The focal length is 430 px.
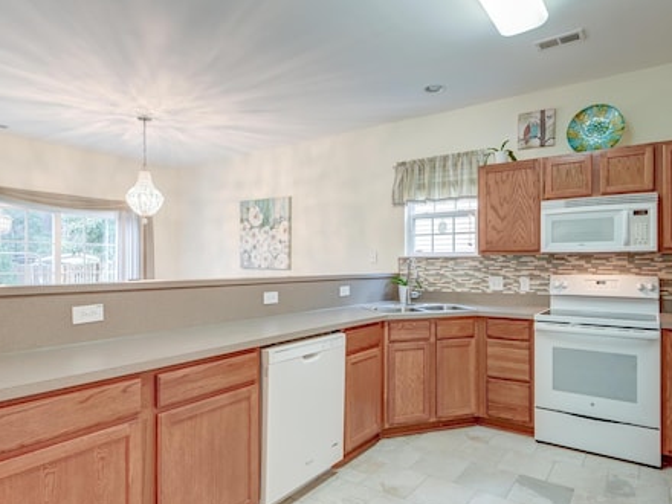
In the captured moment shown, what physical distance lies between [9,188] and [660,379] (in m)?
5.94

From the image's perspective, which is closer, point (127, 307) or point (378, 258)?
point (127, 307)

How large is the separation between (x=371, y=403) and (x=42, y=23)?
2.91 metres

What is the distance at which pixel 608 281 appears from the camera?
2733 mm

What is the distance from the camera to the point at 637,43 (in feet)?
8.06

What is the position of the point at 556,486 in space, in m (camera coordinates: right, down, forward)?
(1.18, 1.25, 2.15)

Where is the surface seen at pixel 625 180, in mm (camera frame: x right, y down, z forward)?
(1882, -461, 2551)

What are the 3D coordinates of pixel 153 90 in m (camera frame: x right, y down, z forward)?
(-1.38, -1.25, 3.54)

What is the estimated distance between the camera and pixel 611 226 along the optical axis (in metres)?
2.56

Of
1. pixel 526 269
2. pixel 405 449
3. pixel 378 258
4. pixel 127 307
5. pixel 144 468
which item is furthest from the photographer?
pixel 378 258

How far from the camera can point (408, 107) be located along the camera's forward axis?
12.2ft

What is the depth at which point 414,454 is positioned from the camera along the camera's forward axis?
2.64 meters

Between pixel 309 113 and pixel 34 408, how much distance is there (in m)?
3.16

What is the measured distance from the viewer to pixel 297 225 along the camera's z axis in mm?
5021

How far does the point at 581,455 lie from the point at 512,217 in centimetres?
164

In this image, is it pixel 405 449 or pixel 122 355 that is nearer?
pixel 122 355

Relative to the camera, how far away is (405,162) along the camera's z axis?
13.1 feet

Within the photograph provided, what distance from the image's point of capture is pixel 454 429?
9.80ft

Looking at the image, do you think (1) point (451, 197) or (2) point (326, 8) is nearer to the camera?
(2) point (326, 8)

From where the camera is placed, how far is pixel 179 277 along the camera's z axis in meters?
6.45

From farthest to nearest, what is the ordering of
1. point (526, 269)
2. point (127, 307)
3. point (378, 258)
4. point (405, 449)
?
point (378, 258), point (526, 269), point (405, 449), point (127, 307)

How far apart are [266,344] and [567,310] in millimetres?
2129

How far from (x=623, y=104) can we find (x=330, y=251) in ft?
9.84
